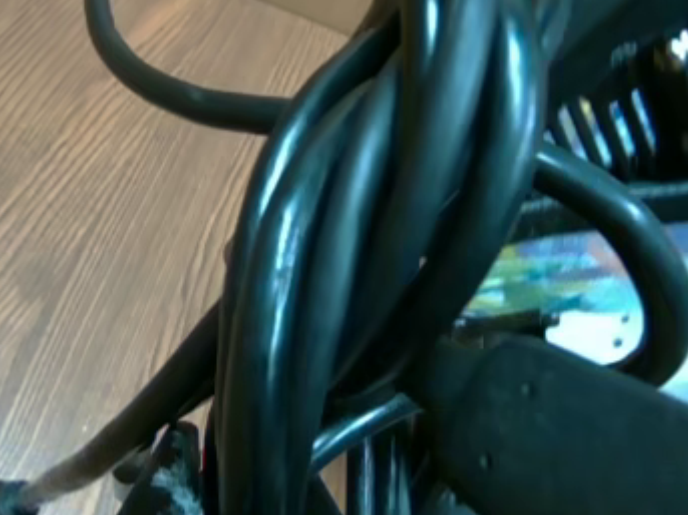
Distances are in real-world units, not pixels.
<question>distance between the point at (223, 11) and the point at (438, 173)?</question>
<answer>80.6 cm</answer>
<question>How far from the camera would you say the point at (652, 205) is?</question>
<answer>15.2 cm</answer>
<question>Which is nearer to the camera, would you say: the point at (438, 173) or the point at (630, 63)?</question>
<answer>The point at (438, 173)</answer>
<question>Along the viewing direction, how far away is the point at (534, 75)?</question>
<answer>7.4 cm</answer>
<question>depth from camera for the point at (384, 51)</question>
<answer>7.9 cm</answer>
<question>How far away does the point at (55, 367) sit from the point where this was shot?</question>
<answer>45.5 cm</answer>
<question>Camera-to-point at (223, 11) range?</question>
<answer>80.1 cm</answer>
<question>I need the actual distance from the point at (652, 205) to the point at (630, 63), not the on-screen one.</question>
<answer>3.1 cm</answer>
